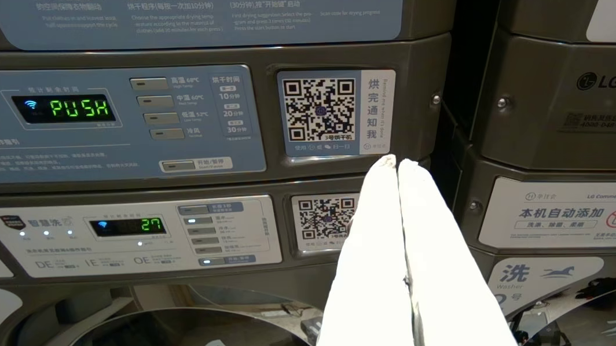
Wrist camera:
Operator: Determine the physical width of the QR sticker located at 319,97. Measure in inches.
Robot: 2.5 in.
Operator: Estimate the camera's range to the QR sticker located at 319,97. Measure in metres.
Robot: 0.329 m.
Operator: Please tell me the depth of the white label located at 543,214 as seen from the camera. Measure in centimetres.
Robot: 44.1 cm.
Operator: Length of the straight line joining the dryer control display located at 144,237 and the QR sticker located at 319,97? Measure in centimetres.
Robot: 24.8 cm.
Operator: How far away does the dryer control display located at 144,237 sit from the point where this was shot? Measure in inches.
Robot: 16.0 in.
